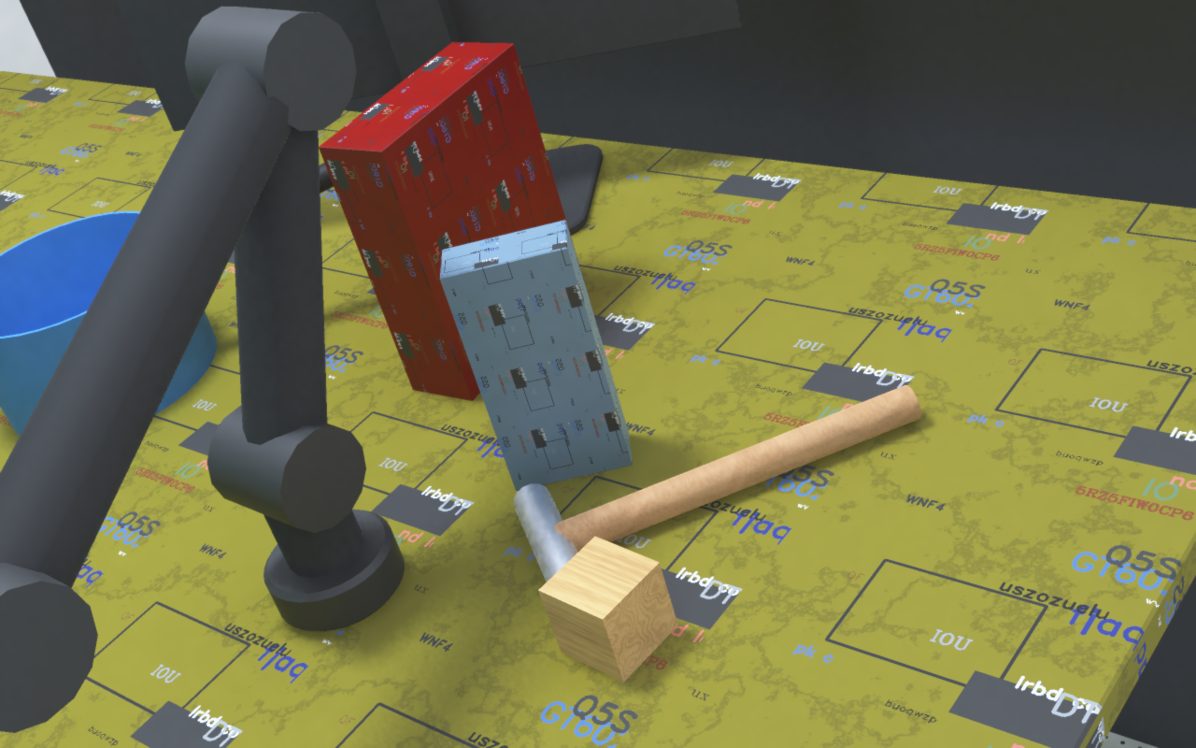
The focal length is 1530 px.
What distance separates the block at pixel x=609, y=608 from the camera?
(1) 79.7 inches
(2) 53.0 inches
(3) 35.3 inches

(3) 35.3 inches

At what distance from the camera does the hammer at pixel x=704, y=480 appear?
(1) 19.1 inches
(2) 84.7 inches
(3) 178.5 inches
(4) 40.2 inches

(4) 40.2 inches

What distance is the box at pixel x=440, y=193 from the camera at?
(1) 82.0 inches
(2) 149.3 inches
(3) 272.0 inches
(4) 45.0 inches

(4) 45.0 inches

